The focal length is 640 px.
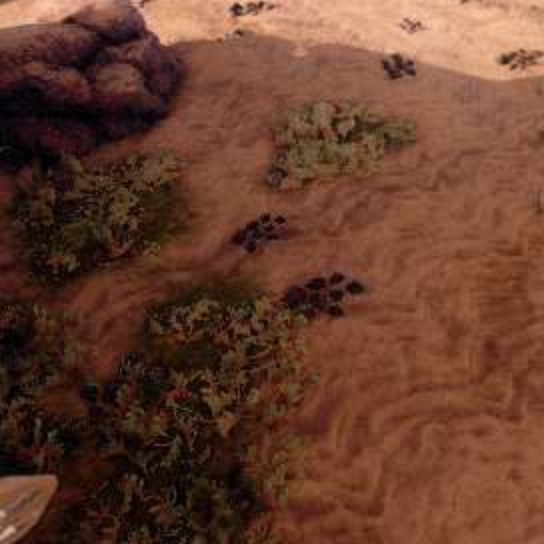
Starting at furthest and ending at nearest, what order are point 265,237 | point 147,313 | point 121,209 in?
point 121,209
point 265,237
point 147,313

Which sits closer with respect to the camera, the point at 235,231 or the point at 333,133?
the point at 235,231

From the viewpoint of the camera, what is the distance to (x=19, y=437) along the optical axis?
232 inches

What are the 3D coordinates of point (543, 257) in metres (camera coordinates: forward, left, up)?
(6.49, -2.88, 0.17)

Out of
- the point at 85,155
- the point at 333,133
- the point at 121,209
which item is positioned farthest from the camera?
the point at 85,155

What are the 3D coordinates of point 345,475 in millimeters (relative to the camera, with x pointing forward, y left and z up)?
(5175, -605, -1541)

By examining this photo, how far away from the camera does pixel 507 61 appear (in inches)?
372

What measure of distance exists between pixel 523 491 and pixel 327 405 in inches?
66.7

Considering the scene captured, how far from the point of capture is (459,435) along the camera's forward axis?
523 cm

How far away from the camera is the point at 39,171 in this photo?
8215 millimetres

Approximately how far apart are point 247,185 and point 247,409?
3.23m

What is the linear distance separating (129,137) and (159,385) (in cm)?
448

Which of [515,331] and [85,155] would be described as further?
[85,155]

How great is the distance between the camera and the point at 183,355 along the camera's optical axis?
20.6ft

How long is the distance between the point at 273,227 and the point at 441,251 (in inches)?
75.6

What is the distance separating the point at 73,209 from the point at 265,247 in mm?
2615

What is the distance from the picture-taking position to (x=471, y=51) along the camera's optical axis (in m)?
9.85

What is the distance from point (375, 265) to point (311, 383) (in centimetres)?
159

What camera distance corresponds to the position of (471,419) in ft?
17.5

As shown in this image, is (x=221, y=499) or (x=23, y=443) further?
(x=23, y=443)

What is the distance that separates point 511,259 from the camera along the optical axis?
6.52m

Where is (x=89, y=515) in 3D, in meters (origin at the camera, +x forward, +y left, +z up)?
(5.21, 1.30, -1.74)

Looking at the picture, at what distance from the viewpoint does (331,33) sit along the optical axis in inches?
431
